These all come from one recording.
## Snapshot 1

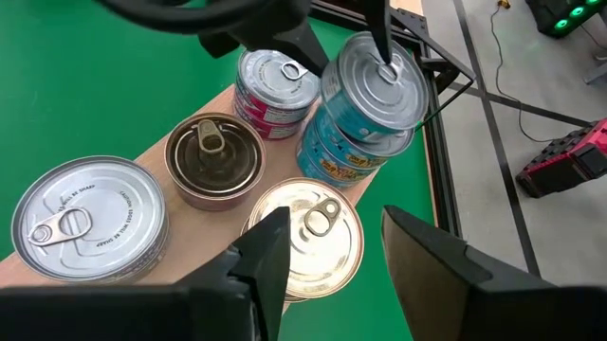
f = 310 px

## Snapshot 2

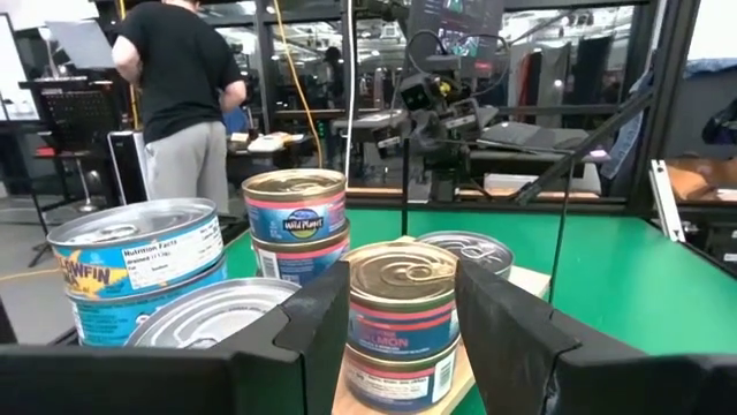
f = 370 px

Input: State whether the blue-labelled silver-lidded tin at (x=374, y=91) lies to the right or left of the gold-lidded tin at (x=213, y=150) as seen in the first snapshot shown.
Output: Right
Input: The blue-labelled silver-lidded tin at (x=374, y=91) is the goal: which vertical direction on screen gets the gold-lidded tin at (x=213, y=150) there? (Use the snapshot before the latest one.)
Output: Up
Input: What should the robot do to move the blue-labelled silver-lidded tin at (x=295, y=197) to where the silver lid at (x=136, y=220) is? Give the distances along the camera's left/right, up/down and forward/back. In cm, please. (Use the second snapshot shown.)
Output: Left: 8.9cm, down: 1.6cm and back: 5.4cm
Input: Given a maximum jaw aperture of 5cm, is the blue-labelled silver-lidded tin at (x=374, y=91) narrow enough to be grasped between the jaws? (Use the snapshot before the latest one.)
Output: No
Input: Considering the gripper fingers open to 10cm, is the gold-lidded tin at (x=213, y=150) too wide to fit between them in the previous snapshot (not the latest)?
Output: No
